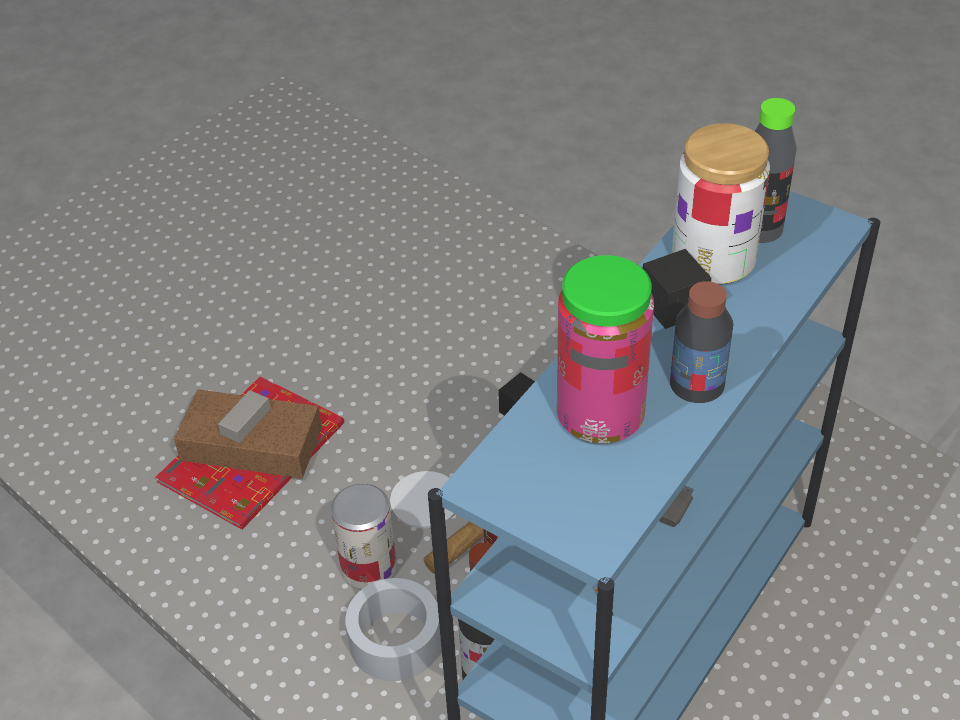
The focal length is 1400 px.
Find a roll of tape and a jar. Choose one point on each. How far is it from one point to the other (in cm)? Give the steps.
Roll of tape: at (387, 603), depth ≈ 159.8 cm
Jar: at (603, 348), depth ≈ 107.3 cm
Difference in the image plane ≈ 35.0 cm
Depth difference = 159.8 - 107.3 = 52.5 cm
Straight-line distance = √(difference in the image plane² + depth difference²) = √(35.0² + 52.5²) = 63.1 cm
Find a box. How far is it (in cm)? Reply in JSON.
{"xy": [262, 446], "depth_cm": 172.5}
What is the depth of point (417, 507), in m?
1.714
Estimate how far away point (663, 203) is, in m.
3.303
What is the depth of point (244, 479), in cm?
174.5
